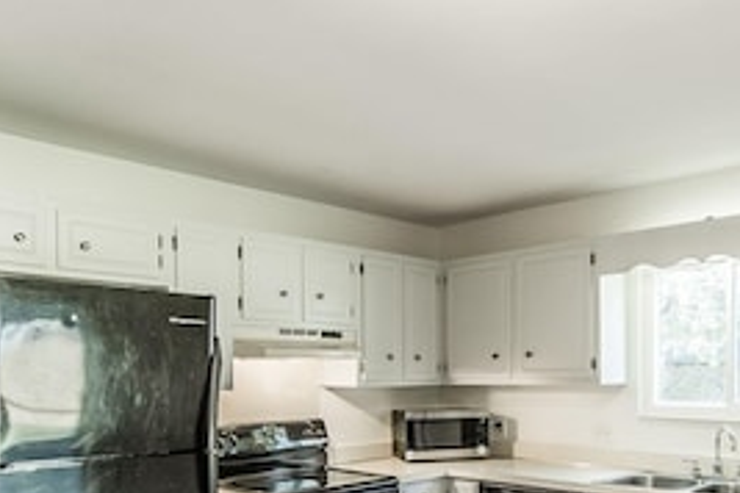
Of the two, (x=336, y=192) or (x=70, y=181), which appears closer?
(x=70, y=181)

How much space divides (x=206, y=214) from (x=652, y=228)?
233 cm

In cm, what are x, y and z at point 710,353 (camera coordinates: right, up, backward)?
(181, -58, -368)

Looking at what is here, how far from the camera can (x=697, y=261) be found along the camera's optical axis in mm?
3524

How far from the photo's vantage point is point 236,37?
2.38 metres

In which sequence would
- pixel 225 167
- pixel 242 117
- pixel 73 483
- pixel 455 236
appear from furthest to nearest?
pixel 455 236 > pixel 225 167 > pixel 242 117 > pixel 73 483

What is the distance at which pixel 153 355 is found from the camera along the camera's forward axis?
250 centimetres

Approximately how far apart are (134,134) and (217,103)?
55 centimetres

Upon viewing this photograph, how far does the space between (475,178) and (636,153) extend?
0.83 meters

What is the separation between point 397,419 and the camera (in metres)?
4.51

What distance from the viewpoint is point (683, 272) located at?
3.89 meters

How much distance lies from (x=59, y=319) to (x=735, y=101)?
8.31ft

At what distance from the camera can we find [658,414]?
377 centimetres

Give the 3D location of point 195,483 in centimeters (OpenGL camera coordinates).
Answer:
(-62, -86, -252)

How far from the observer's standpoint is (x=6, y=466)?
2136 millimetres

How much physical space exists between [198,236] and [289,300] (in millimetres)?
596

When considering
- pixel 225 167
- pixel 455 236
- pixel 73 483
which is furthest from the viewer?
pixel 455 236

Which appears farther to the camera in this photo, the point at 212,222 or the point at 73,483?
the point at 212,222

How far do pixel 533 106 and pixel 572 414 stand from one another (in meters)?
2.05

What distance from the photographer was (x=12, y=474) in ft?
7.01

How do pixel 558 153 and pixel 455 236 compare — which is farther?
pixel 455 236

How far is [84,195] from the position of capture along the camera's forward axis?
3380 millimetres

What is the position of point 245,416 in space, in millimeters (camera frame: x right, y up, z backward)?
(-658, -933, -3795)
